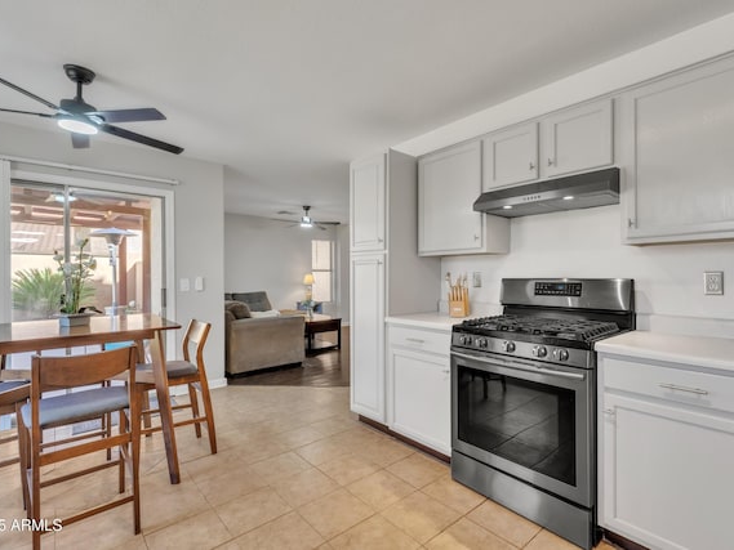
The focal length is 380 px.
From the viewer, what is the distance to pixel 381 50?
2.09 meters

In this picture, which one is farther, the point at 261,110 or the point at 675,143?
the point at 261,110

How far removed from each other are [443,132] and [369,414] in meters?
2.40

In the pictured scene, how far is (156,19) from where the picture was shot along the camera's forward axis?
189 cm

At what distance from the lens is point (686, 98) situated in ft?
5.57

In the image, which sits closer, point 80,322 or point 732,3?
point 732,3

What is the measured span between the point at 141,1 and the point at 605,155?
239 cm

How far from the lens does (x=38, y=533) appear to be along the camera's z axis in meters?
1.63

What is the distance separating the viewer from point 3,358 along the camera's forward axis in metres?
2.54

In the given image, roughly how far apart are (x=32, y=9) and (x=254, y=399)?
10.4 ft

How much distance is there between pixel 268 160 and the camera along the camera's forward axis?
163 inches

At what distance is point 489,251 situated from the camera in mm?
2570

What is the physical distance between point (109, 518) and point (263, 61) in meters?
2.58

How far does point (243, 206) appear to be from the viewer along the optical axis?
674 cm

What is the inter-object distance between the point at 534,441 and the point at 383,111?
7.90ft

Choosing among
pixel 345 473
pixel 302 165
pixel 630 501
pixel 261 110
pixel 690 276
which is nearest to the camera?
pixel 630 501

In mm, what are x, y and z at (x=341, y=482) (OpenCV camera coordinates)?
(-148, 1230, 2241)

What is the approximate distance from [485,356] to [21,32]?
294cm

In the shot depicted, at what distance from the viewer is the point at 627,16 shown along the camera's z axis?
1.75 m

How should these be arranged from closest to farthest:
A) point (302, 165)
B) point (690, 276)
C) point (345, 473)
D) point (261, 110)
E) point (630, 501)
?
point (630, 501)
point (690, 276)
point (345, 473)
point (261, 110)
point (302, 165)

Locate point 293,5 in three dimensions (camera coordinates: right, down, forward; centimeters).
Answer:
(-34, -125, 177)

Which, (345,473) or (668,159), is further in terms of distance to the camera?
(345,473)

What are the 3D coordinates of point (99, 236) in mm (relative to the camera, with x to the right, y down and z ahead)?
(-2541, -369, 3719)
